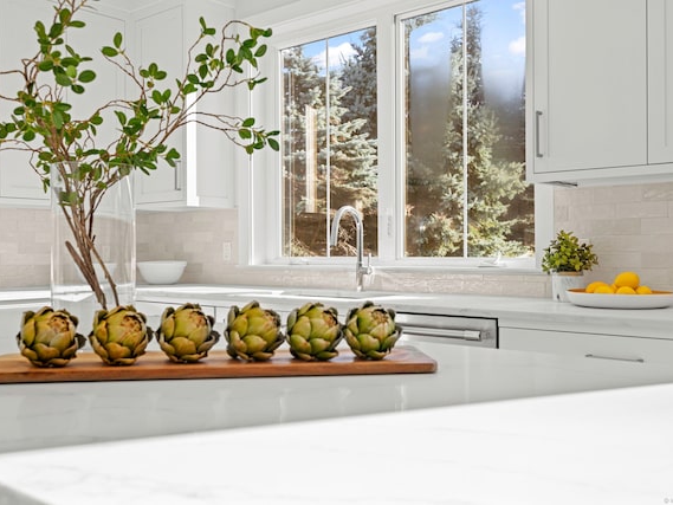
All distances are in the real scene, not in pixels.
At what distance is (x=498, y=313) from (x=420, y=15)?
1826 mm

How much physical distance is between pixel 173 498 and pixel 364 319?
54 cm

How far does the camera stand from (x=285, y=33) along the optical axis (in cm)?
403

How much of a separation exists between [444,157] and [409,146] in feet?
0.74

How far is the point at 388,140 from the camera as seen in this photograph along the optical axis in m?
3.56

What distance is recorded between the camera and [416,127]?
138 inches

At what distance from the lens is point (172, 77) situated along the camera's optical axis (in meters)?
4.04

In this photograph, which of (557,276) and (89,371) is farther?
(557,276)

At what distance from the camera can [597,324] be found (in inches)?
84.1

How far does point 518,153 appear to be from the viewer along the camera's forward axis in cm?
313

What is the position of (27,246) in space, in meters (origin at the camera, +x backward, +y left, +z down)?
(-4.28, 1.92, -0.04)

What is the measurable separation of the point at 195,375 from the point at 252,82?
1.78ft

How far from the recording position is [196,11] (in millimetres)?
3942

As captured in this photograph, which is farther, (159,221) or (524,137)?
(159,221)

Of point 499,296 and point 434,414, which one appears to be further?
point 499,296

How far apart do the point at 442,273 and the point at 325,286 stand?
0.74 meters

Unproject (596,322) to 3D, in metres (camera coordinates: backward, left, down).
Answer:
(-2.14, -0.82, 0.22)

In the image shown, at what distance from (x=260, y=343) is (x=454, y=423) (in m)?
0.38

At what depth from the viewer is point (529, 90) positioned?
2.63m

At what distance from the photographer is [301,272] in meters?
3.83

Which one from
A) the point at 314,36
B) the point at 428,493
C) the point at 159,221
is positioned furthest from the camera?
the point at 159,221

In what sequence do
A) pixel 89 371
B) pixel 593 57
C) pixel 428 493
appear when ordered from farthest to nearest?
pixel 593 57
pixel 89 371
pixel 428 493

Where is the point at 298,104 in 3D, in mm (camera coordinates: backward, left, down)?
(-4067, 225, -881)
